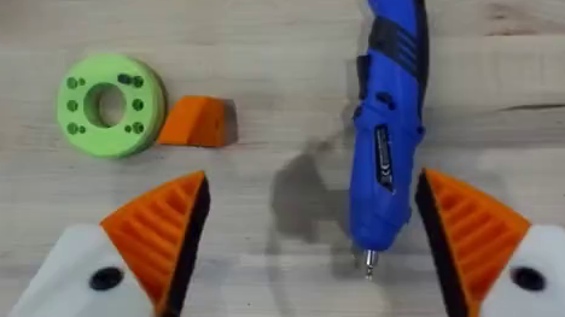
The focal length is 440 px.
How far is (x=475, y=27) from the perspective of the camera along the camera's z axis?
1.158 feet

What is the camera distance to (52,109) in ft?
1.33

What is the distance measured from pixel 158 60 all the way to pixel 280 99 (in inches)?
4.44

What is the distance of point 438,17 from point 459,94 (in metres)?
0.07

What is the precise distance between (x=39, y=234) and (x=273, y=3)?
0.29 meters

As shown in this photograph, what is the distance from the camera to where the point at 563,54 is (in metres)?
0.34

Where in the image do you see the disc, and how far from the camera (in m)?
(110, 104), 0.395 m

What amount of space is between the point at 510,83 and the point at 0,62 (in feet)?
1.46

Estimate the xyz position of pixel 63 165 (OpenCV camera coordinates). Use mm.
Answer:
(-195, 6, 405)

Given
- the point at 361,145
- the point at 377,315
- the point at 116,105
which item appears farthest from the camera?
the point at 116,105

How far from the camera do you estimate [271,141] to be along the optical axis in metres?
0.38

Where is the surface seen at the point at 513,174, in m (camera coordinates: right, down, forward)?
(0.188, 0.013, 0.349)

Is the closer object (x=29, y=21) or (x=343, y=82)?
(x=343, y=82)

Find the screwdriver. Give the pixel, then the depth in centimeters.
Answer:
(391,121), 32.3 centimeters

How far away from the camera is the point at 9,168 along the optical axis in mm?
413

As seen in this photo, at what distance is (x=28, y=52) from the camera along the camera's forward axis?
1.343ft

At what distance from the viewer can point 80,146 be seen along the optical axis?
38.1cm

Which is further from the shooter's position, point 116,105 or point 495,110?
point 116,105

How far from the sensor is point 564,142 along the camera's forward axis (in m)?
0.34
